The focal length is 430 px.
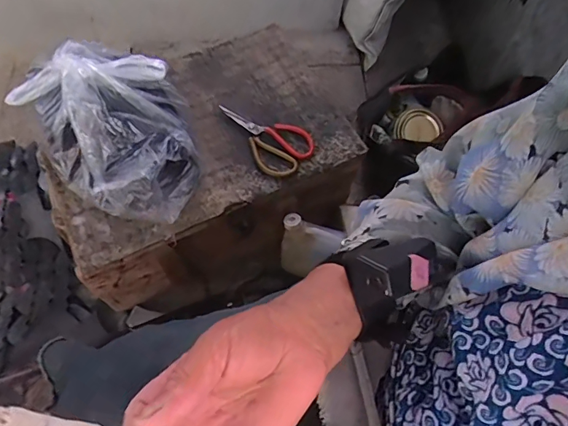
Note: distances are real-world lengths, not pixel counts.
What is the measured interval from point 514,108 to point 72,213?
58.4 centimetres

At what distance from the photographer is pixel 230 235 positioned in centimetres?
72.0

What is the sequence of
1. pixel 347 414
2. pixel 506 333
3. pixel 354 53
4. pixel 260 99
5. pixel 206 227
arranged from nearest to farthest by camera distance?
pixel 506 333 → pixel 347 414 → pixel 206 227 → pixel 260 99 → pixel 354 53

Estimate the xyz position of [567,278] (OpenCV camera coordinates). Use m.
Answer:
(0.148, 0.034, 0.226)

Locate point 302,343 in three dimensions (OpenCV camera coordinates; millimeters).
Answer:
(11, 79, 261)

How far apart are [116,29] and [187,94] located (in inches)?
16.45

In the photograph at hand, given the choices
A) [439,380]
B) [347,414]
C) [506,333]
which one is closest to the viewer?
[506,333]

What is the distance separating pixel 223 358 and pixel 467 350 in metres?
0.16

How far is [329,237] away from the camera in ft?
2.30

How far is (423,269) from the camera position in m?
0.27

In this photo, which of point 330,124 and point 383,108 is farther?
point 383,108

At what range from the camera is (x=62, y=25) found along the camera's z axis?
99.9 centimetres

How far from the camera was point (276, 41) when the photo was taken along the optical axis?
78.1cm

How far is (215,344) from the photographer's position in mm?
235

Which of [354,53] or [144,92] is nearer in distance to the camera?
[144,92]

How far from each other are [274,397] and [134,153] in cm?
41.2

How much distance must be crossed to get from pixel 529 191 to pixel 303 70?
21.57 inches

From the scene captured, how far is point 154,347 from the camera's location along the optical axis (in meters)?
0.37

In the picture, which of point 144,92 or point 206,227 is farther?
point 206,227

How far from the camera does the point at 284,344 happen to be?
0.25m

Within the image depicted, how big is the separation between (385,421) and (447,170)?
19.9 cm

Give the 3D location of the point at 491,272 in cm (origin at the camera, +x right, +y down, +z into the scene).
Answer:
(12.7, 3.6, 26.7)

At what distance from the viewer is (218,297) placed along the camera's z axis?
789mm
